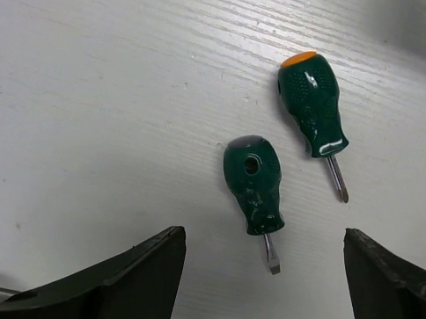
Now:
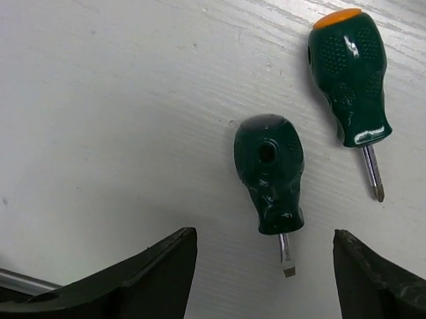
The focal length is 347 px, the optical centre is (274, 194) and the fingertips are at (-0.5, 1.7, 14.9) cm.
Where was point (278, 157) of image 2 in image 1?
[260, 168]
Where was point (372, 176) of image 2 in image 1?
[337, 181]
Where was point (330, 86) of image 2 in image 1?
[297, 110]
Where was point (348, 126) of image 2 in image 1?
[313, 140]
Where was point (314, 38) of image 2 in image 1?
[282, 74]
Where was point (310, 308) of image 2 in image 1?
[295, 301]
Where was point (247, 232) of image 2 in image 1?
[234, 236]
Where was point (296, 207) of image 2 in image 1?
[277, 210]
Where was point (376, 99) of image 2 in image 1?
[333, 118]
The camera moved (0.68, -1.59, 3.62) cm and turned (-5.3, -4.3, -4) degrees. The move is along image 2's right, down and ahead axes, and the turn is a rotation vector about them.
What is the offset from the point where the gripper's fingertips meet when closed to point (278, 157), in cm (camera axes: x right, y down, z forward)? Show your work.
Same point in image 1: (260, 168)
Lens distortion: small
Corrected for the turn = (260, 168) rotated by (5.3, 4.3, 4) degrees = (289, 135)
Shift in y = 135 − 157 = -22 px
Pixels from centre = 135 − 194 = -59 px
Depth = (focal length × move down − pixels from centre × move ahead) ÷ shift = (347 × (-1.59) − (-59) × 3.62) ÷ (-22) = (-551.73 − (-213.58)) ÷ (-22) = -338.15 ÷ (-22) = 15.4 cm
Right of the camera = (x − centre x) × depth ÷ focal length = (278 − 274) × 15.4 ÷ 347 = 0.2 cm
Down from the camera = (y − centre y) × depth ÷ focal length = (157 − 194) × 15.4 ÷ 347 = -1.6 cm
Offset = (right, down, depth) − fingertips = (0.2, -1.6, 15.4) − (-0.5, 1.7, 14.9) = (0.7, -3.3, 0.5) cm
If I closed now, would that point be between the fingertips? no
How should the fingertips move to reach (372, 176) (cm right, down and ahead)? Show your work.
Same point in image 1: (337, 181)
Lens distortion: small
Corrected for the turn = (337, 181) rotated by (5.3, 4.3, 4) degrees = (367, 154)
Shift in y = 154 − 176 = -22 px
Pixels from centre = 154 − 194 = -40 px
Depth = (focal length × move down − pixels from centre × move ahead) ÷ shift = (347 × (-1.59) − (-40) × 3.62) ÷ (-22) = (-551.73 − (-144.8)) ÷ (-22) = -406.93 ÷ (-22) = 18.5 cm
Right of the camera = (x − centre x) × depth ÷ focal length = (372 − 274) × 18.5 ÷ 347 = 5.2 cm
Down from the camera = (y − centre y) × depth ÷ focal length = (176 − 194) × 18.5 ÷ 347 = -1.0 cm
Offset = (right, down, depth) − fingertips = (5.2, -1.0, 18.5) − (-0.5, 1.7, 14.9) = (5.7, -2.7, 3.6) cm
If I closed now, would that point be between the fingertips? no
